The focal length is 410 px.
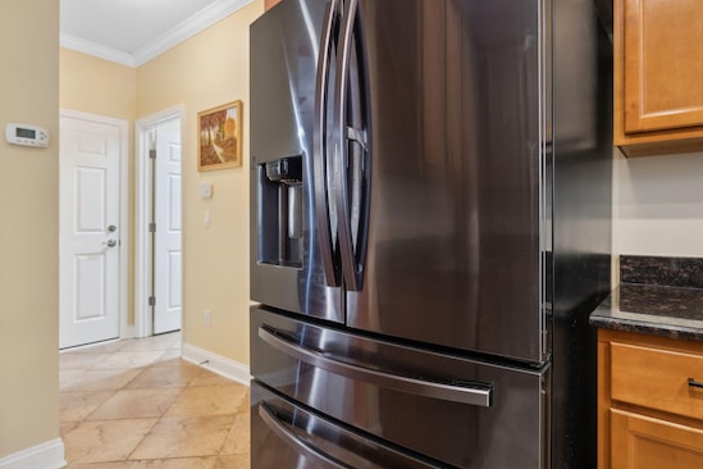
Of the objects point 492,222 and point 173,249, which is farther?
point 173,249

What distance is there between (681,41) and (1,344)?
9.02 ft

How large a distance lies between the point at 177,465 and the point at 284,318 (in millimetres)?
1266

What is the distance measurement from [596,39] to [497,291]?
0.91 metres

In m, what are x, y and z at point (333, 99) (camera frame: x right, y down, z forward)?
(-0.04, -0.33, 0.98)

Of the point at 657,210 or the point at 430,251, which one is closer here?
the point at 430,251

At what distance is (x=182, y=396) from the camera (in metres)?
2.77

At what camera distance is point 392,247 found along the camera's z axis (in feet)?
3.09

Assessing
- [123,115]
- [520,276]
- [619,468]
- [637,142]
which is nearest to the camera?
[520,276]

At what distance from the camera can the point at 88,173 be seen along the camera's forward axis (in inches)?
150

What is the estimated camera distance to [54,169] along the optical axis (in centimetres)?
202

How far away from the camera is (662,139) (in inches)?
44.1

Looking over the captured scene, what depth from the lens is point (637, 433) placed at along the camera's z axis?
0.91 meters

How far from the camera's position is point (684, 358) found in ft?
2.76

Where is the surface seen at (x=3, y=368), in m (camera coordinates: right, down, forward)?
(-1.53, 0.59, 1.88)

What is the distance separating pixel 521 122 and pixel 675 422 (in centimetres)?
74

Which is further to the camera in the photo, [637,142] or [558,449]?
[637,142]

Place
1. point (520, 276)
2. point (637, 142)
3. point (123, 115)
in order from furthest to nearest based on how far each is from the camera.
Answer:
1. point (123, 115)
2. point (637, 142)
3. point (520, 276)

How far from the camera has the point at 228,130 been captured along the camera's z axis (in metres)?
3.06

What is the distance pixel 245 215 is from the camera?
2.97 meters

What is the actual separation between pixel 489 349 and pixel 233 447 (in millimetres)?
1806

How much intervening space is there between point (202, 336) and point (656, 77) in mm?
3317

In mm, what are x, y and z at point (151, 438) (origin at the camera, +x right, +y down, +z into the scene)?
(-1052, 1078, 2226)
